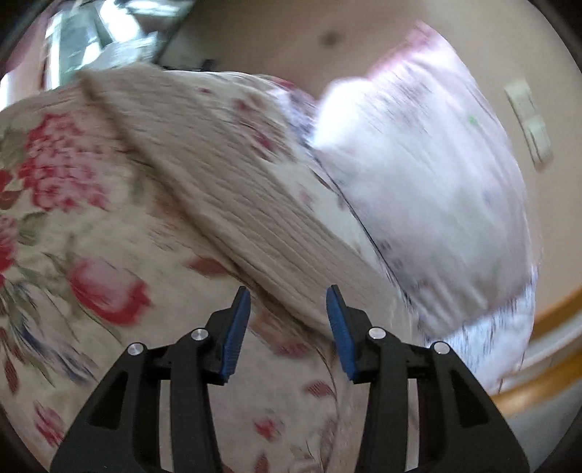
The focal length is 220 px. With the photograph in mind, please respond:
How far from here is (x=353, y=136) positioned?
27.8cm

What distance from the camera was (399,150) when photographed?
0.258m

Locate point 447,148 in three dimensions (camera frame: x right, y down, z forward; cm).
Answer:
(22.7, -12.7, 24.2)

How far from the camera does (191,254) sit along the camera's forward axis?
122mm

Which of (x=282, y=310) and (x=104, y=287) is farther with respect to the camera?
(x=282, y=310)

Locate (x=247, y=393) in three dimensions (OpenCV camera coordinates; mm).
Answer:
(-24, 92, 106)

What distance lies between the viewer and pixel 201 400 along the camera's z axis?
0.156 ft

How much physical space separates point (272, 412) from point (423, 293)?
33.8 centimetres

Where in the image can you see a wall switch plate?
(531, 124)

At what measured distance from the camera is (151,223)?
0.361ft

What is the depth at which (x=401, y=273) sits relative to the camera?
0.338 meters

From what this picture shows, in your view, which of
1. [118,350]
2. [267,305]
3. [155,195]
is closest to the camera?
[118,350]

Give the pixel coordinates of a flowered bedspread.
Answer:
(91, 226)

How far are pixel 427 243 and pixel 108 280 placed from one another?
0.354 meters

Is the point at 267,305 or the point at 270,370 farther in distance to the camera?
the point at 267,305

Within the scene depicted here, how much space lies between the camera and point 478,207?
0.790ft

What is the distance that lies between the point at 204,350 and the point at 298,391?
0.326ft

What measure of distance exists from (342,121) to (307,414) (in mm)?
341

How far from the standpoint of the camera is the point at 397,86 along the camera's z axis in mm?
253
